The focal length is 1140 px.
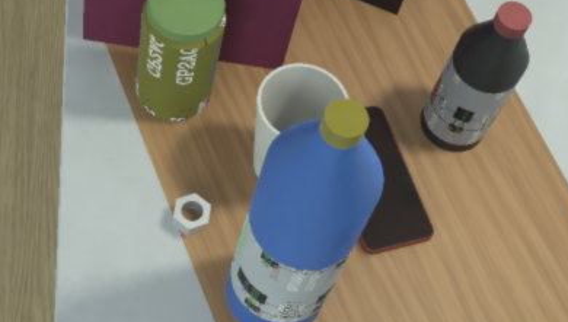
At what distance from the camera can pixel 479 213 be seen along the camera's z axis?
1106 millimetres

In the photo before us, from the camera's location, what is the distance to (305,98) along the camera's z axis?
3.453 feet

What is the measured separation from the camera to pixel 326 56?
1164 mm

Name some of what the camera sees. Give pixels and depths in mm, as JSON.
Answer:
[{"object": "jar", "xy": [179, 45], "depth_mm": 986}]

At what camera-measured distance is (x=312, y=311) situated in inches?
38.29

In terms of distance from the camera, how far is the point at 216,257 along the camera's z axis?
1039mm

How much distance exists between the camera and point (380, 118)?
112.9 centimetres

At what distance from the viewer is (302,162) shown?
31.15 inches
